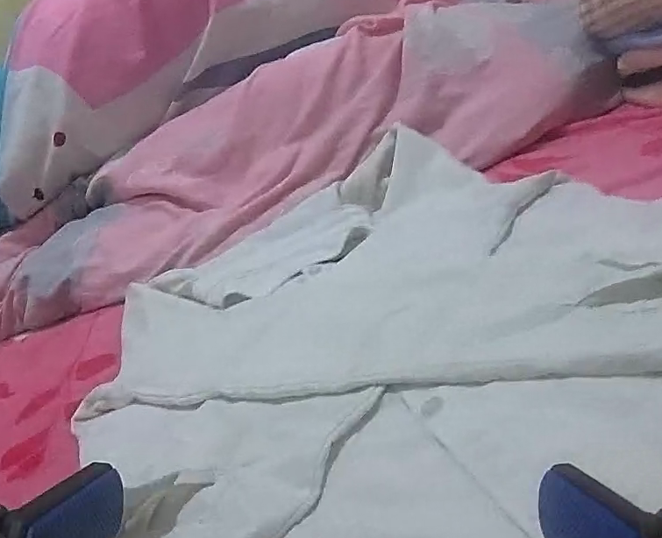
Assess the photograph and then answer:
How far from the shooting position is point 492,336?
328 millimetres

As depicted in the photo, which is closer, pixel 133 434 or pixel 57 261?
pixel 133 434

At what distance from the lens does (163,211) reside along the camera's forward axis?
78.9 centimetres

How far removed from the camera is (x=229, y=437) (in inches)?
13.53

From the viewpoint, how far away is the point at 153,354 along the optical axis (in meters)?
0.526

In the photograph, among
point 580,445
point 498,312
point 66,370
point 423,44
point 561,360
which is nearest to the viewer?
point 580,445

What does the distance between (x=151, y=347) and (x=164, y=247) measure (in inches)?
8.21

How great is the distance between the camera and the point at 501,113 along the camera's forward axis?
0.680 meters

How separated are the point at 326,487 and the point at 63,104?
2.420 ft

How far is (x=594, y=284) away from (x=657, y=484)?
148 mm

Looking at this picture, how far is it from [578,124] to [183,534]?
0.616 m

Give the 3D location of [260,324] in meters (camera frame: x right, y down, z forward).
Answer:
(-0.052, 0.041, 0.486)

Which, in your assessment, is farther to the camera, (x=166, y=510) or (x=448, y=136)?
(x=448, y=136)

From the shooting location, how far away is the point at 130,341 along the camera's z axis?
0.579m

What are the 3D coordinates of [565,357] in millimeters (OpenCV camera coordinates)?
(107, 39, 284)

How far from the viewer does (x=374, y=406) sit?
0.318 metres

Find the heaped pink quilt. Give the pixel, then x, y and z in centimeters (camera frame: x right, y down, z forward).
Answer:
(317, 130), at (-1.5, -15.8, 73.6)

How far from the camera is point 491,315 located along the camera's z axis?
35.2 cm
